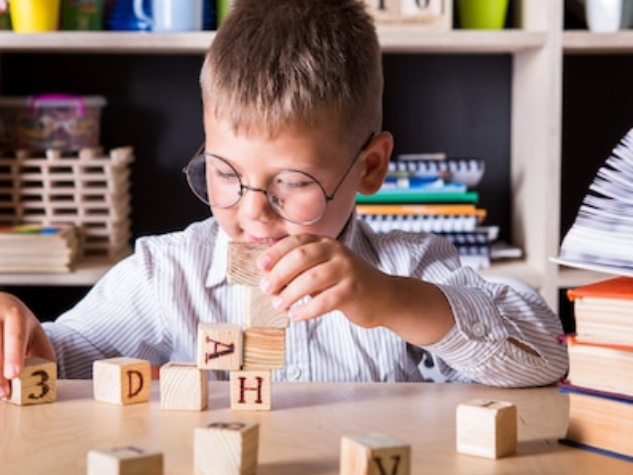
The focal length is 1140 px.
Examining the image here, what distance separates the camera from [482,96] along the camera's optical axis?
2756 mm

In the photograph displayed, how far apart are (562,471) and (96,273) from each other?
5.30ft

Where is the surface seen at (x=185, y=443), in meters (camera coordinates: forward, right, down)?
(0.94, -0.11, 0.17)

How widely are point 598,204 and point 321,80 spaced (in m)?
0.56

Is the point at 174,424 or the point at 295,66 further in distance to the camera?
the point at 295,66

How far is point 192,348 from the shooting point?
160 centimetres

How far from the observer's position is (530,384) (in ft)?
4.25

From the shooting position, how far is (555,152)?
7.93 ft

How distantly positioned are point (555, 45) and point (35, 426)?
5.49 feet

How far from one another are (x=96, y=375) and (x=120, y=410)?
50mm

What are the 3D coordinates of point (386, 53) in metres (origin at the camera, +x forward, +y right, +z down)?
(2.71, 0.16, -0.43)

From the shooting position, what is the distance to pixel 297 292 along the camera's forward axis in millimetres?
1064

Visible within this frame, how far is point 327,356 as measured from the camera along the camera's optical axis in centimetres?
158

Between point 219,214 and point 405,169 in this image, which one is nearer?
point 219,214

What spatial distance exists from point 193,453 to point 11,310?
1.41 ft

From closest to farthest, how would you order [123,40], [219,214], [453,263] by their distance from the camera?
[219,214] → [453,263] → [123,40]

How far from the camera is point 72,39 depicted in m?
2.37

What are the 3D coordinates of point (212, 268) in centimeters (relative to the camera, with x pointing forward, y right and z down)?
(162, -15, 4)

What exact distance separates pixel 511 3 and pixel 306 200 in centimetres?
141

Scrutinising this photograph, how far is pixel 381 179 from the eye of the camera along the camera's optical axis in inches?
62.4

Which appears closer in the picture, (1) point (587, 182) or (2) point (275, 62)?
(2) point (275, 62)

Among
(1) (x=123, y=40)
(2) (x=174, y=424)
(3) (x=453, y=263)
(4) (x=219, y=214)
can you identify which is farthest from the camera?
(1) (x=123, y=40)

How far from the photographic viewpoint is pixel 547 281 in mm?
2419
